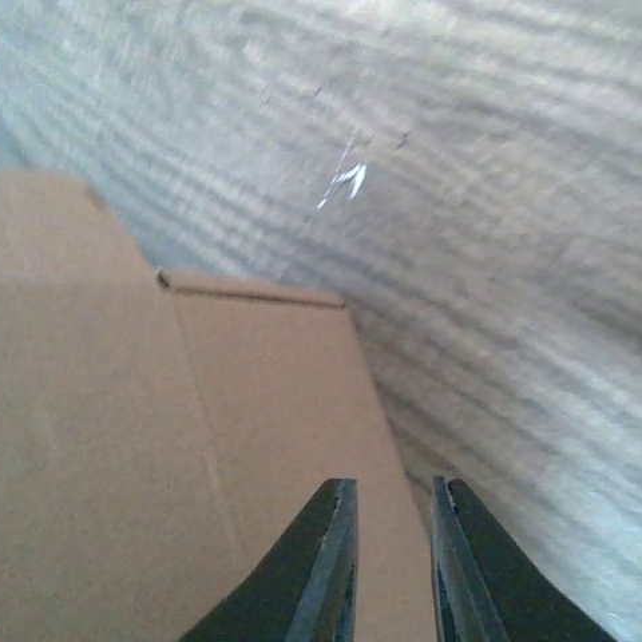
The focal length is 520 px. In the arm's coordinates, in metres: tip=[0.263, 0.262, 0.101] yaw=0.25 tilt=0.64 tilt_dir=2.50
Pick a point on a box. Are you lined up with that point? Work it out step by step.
Box: pixel (154, 417)
Going straight down, the gripper lands at: (505, 434)
Error right in the picture ≈ -0.049 m
Error up in the picture ≈ 0.015 m
Picture right, in the arm's axes = (cos(yaw), sin(yaw)) = (cos(0.25), sin(0.25)) = (0.969, 0.247)
Picture up, in the arm's axes = (-sin(yaw), cos(yaw)) = (-0.247, 0.969)
Move = error right · picture right + error up · picture up = -0.049 · (0.969, 0.247) + 0.015 · (-0.247, 0.969) = (-0.051, 0.002) m
New position = tip + move = (0.263, 0.262) + (-0.051, 0.002) = (0.212, 0.264) m
Distance to move = √((-0.051)² + 0.002²) = 0.051 m
Lined up (within 0.02 m)? 0.051 ≥ 0.02, so no
